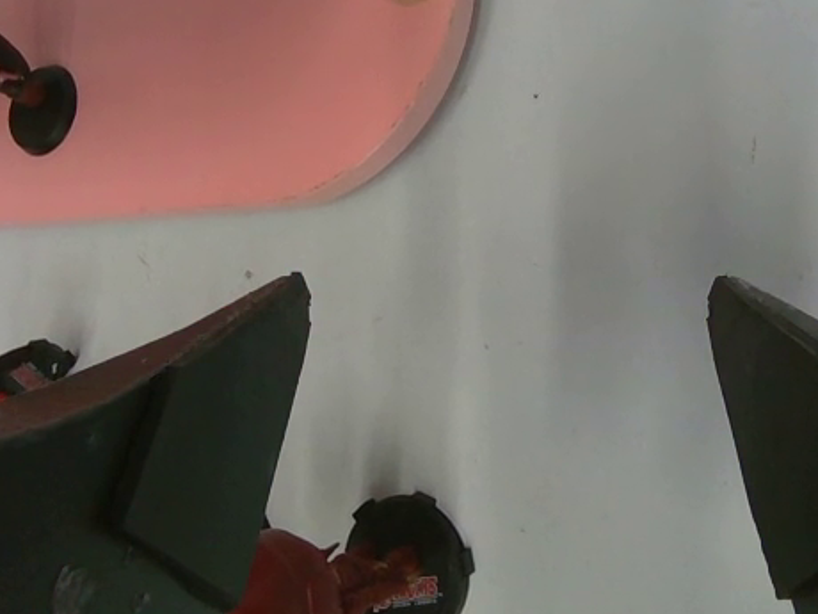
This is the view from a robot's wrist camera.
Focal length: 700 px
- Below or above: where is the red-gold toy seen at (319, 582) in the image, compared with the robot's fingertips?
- below
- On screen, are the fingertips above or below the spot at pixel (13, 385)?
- above
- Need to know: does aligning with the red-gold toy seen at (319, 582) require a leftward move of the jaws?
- yes
